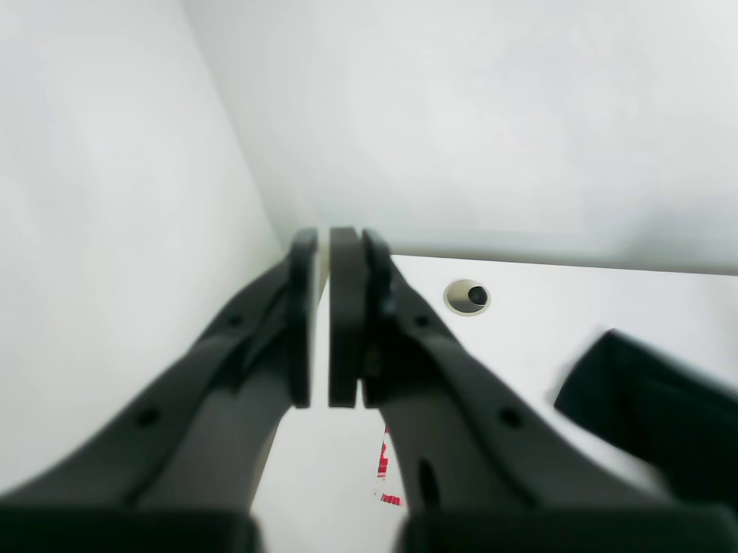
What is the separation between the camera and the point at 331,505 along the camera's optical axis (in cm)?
47.9

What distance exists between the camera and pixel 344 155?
2.134ft

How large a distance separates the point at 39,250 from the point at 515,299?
23.30 inches

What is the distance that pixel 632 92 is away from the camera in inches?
20.40

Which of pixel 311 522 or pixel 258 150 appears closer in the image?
pixel 311 522

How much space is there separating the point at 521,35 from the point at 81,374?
626 millimetres

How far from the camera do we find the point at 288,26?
53.8cm

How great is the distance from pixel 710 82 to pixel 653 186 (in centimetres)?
13.6

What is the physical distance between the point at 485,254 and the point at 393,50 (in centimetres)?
35.8

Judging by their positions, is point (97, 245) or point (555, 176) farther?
point (555, 176)

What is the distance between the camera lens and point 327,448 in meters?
0.524

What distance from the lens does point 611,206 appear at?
0.622 m

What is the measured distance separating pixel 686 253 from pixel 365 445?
0.544 m

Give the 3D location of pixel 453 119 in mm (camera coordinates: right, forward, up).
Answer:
(112, 579, 213)

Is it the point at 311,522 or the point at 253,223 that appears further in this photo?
the point at 253,223

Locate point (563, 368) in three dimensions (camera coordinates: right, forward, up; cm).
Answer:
(24.4, 54.7, -11.6)

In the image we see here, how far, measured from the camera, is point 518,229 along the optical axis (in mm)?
680

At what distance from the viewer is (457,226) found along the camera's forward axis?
2.305 ft

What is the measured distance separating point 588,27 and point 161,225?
0.554 meters

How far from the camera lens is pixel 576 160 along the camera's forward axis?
588 mm

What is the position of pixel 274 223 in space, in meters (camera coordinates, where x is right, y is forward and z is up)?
(-0.179, 0.777, 0.099)
